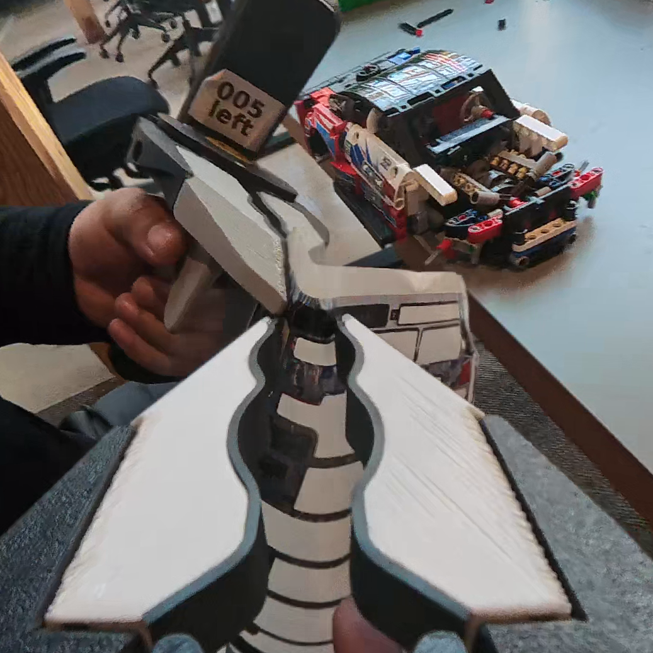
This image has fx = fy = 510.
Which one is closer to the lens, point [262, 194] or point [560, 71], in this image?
Point [262, 194].
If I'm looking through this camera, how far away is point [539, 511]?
Approximately 76 mm.
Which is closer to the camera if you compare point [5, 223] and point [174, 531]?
Point [174, 531].
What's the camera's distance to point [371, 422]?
Approximately 97 mm.
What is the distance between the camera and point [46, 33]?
Approximately 4815 mm.
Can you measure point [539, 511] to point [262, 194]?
Approximately 187 mm.
